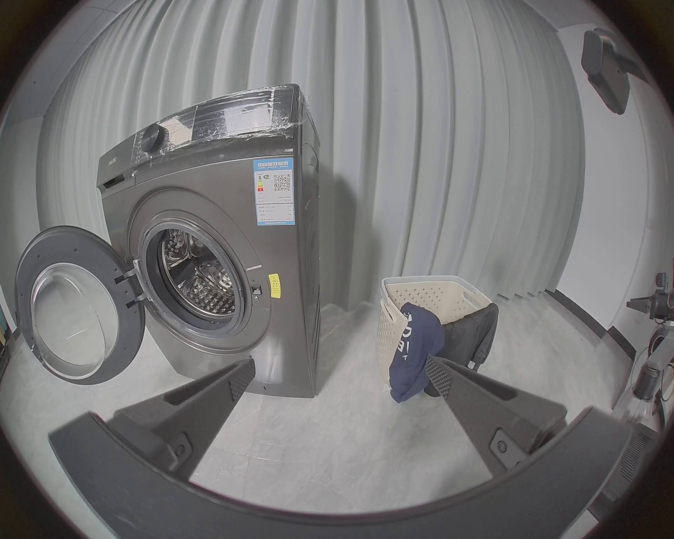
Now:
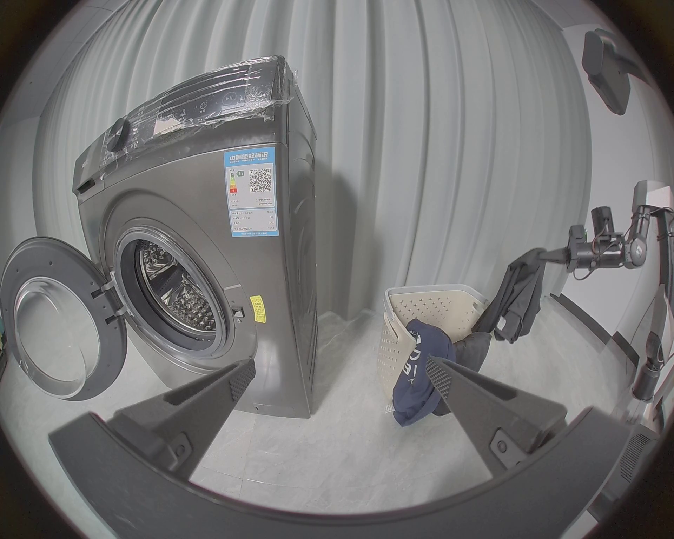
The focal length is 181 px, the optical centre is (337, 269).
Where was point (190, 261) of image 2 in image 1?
[217, 246]
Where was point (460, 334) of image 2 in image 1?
[450, 319]
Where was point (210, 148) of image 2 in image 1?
[242, 156]
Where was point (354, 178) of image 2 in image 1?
[353, 179]
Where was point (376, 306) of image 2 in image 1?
[375, 297]
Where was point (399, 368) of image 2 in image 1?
[394, 348]
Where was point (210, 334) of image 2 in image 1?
[225, 317]
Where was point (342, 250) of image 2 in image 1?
[343, 246]
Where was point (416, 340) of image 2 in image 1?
[408, 319]
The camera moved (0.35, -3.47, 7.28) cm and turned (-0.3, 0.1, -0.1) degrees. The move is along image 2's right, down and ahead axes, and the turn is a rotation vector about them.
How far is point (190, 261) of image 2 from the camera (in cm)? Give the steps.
Match in image 1: (217, 246)
Lens distortion: too large to triangulate
Depth ~ 24.9 cm
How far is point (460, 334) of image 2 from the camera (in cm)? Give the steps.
Match in image 1: (450, 319)
Lens distortion: too large to triangulate
Depth ~ 64.2 cm
